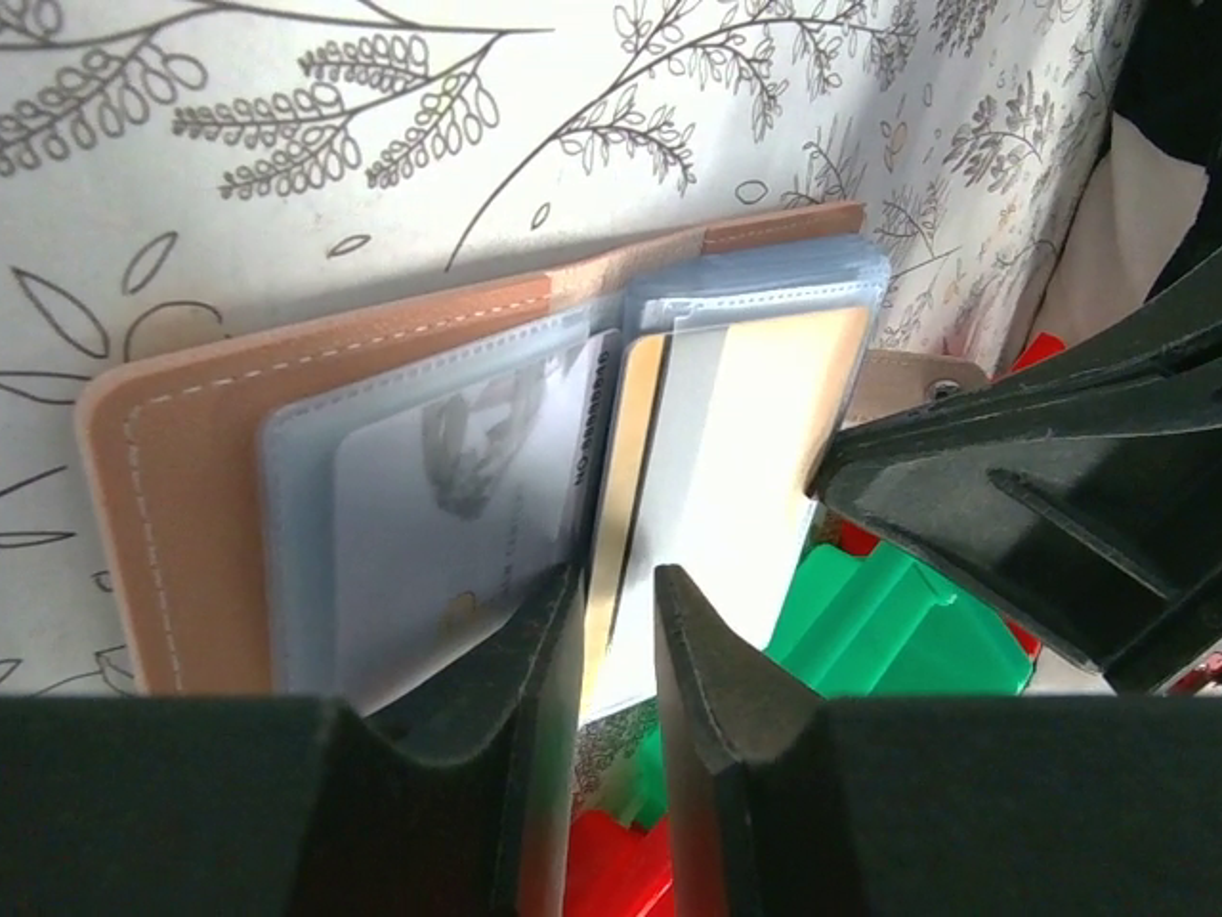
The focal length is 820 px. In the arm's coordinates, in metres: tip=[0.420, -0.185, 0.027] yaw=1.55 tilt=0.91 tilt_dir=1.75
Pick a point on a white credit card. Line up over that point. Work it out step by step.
White credit card: pixel (468, 476)
Where the gripper would land: (605, 561)
Offset right in the picture: about -0.023 m
Offset up in the picture: about 0.033 m
Picture right, in the arm's axes = (cos(yaw), sin(yaw)) = (cos(1.55), sin(1.55)) = (0.021, 1.000)
Picture up, in the arm's axes = (-sin(yaw), cos(yaw)) = (-1.000, 0.021)
Move = offset right * picture right + offset up * picture up = -0.023 * (0.021, 1.000) + 0.033 * (-1.000, 0.021) = (-0.033, -0.022) m
Target = tip + move = (0.420, -0.185) + (-0.033, -0.022) = (0.387, -0.207) m
Length of the move = sqrt((-0.033)^2 + (-0.022)^2) = 0.040 m
Lined up to begin with (within 0.02 m)? 0.040 >= 0.02, so no
